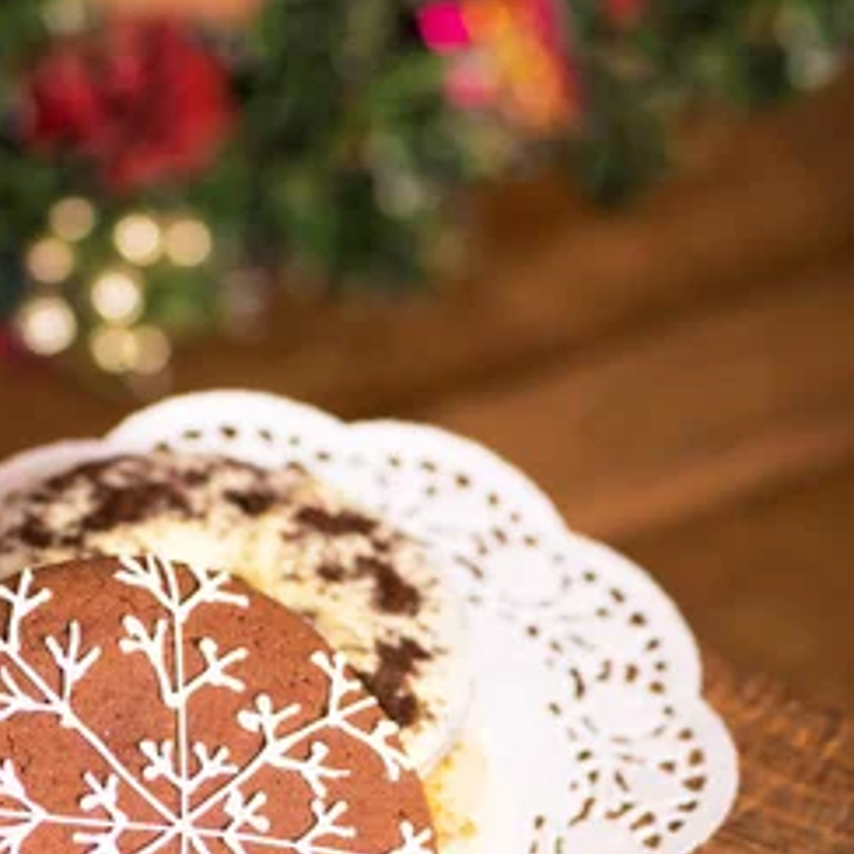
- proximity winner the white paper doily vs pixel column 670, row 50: the white paper doily
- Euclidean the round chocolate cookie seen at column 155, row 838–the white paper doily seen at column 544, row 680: 100 millimeters
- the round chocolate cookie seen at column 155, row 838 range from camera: 546 millimeters
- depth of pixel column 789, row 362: 1073 millimeters
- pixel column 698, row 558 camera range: 1004 millimeters
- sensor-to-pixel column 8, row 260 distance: 946 millimeters
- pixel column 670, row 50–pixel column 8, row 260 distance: 202 millimeters
